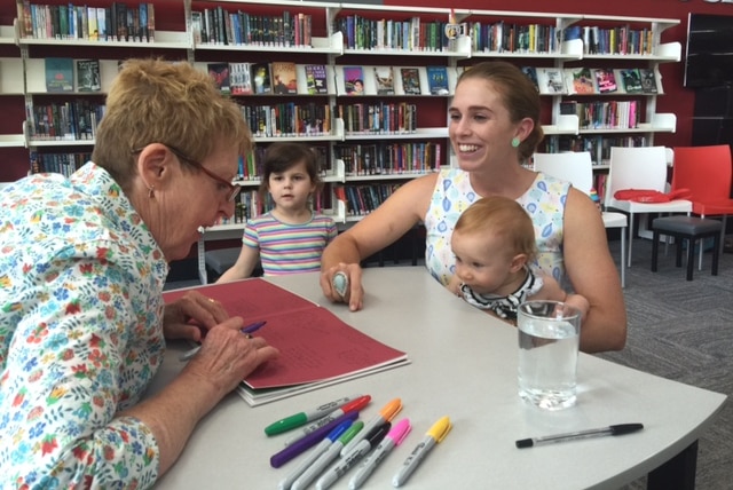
What's the span of the glass of water along its longest direction (millimetres)? Roughly is fine. Answer in JSON.

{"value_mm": 125}

Camera-to-green marker at x=306, y=416 range (millimetres)? Roughly is fine. Answer in JSON.

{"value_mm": 1015}

How much length does the black pen at x=581, y=434 have (millimetres)? Roughly is fine. Answer in JSON.

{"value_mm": 137}

